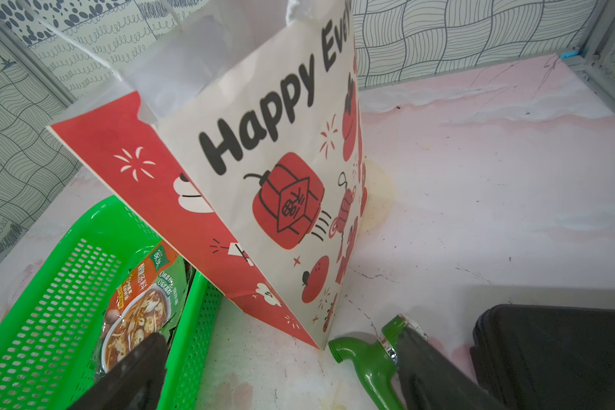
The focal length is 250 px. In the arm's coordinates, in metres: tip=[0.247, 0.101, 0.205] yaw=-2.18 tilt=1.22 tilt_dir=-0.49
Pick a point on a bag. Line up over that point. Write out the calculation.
Bag: pixel (272, 140)
Spot straight below the gripper: (337, 401)
Error right in the picture: about 0.007 m, after correcting for the viewing angle (in raw pixels, the point is left of the landing spot)
Error up in the picture: about 0.071 m
Picture right, in the arm's axes = (cos(yaw), sin(yaw)) = (cos(-2.18), sin(-2.18)) = (-0.572, -0.820)
Picture up, in the arm's axes = (-sin(yaw), cos(yaw)) = (0.820, -0.572)
Move = error right * picture right + error up * picture up = 0.007 * (-0.572, -0.820) + 0.071 * (0.820, -0.572) = (0.054, -0.046) m
Goal = tip + move = (0.247, 0.101) + (0.054, -0.046) = (0.301, 0.055) m
Distance to move = sqrt(0.054^2 + (-0.046)^2) = 0.071 m
Lined up before the move (within 0.02 m)? 0.071 >= 0.02, so no
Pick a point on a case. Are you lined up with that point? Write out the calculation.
Case: pixel (556, 348)
Spot straight below the gripper: (337, 401)
Error right in the picture: about 0.156 m
Error up in the picture: about 0.018 m
Picture right, in the arm's axes = (cos(yaw), sin(yaw)) = (cos(-2.18), sin(-2.18)) = (-0.572, -0.820)
Picture up, in the arm's axes = (-sin(yaw), cos(yaw)) = (0.820, -0.572)
Move = error right * picture right + error up * picture up = 0.156 * (-0.572, -0.820) + 0.018 * (0.820, -0.572) = (-0.074, -0.138) m
Goal = tip + move = (0.247, 0.101) + (-0.074, -0.138) = (0.173, -0.037) m
Distance to move = sqrt((-0.074)^2 + (-0.138)^2) = 0.157 m
Lined up (within 0.02 m)? 0.157 >= 0.02, so no
